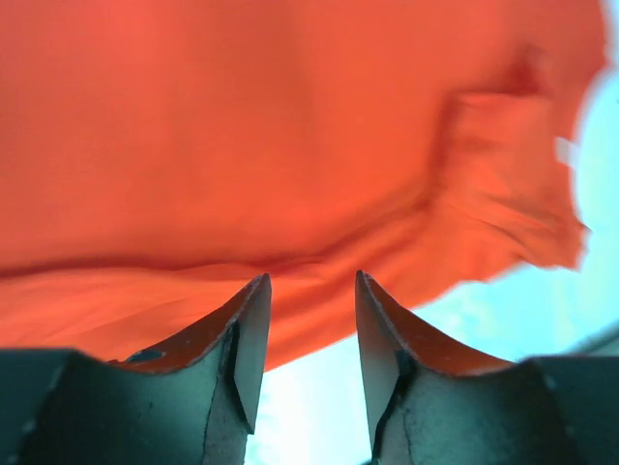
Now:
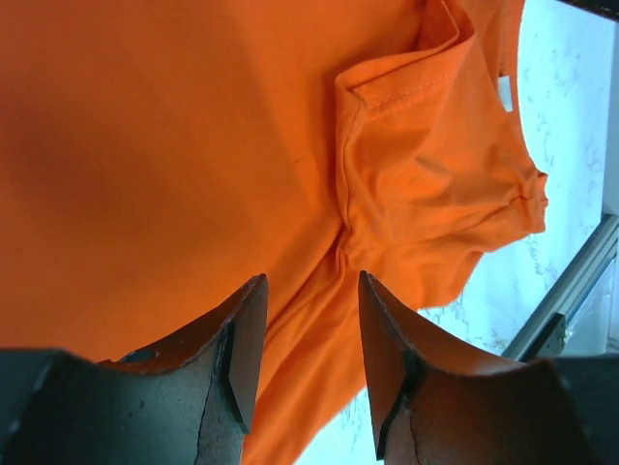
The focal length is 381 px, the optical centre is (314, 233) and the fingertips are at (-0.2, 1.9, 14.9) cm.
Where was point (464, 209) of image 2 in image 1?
[517, 215]
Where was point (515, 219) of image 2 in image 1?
[553, 244]
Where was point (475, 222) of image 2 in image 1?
[522, 230]
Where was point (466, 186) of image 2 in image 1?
[522, 202]
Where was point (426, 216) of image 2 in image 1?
[490, 205]
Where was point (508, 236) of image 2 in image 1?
[545, 256]
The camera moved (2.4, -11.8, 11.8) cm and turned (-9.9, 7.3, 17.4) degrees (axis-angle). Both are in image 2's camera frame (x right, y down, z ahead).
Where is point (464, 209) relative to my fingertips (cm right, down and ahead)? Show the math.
Same point in image 1: (517, 215)
Lens distortion: small
Without the rotation = (517, 215) rotated by (9.9, -7.3, -17.4) degrees = (441, 99)
Disparity in y = 99 - 209 = -110 px
Pixels from centre = 99 - 233 = -134 px
Depth = (focal length * move down - pixels from centre * move ahead) / disparity = (381 * (-11.8) - (-134) * 11.8) / (-110) = (-4495.8 - (-1581.2)) / (-110) = -2914.6 / (-110) = 26.5 cm
Right of the camera = (x - centre x) * depth / focal length = (464 - 314) * 26.5 / 381 = 10.4 cm
Down from the camera = (y - centre y) * depth / focal length = (209 - 233) * 26.5 / 381 = -1.7 cm
Offset = (right, down, depth) - fingertips = (10.4, -1.7, 26.5) - (-0.2, 1.9, 14.9) = (10.6, -3.6, 11.6) cm
Is that point where the fingertips would close? no
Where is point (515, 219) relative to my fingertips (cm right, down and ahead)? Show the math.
Same point in image 1: (553, 244)
Lens distortion: small
Without the rotation = (553, 244) rotated by (9.9, -7.3, -17.4) degrees = (479, 118)
Disparity in y = 118 - 219 = -101 px
Pixels from centre = 118 - 233 = -115 px
Depth = (focal length * move down - pixels from centre * move ahead) / disparity = (381 * (-11.8) - (-115) * 11.8) / (-101) = (-4495.8 - (-1357)) / (-101) = -3138.8 / (-101) = 31.1 cm
Right of the camera = (x - centre x) * depth / focal length = (515 - 314) * 31.1 / 381 = 16.4 cm
Down from the camera = (y - centre y) * depth / focal length = (219 - 233) * 31.1 / 381 = -1.1 cm
Offset = (right, down, depth) - fingertips = (16.4, -1.1, 31.1) - (-0.2, 1.9, 14.9) = (16.6, -3.0, 16.2) cm
Is that point where the fingertips would close? no
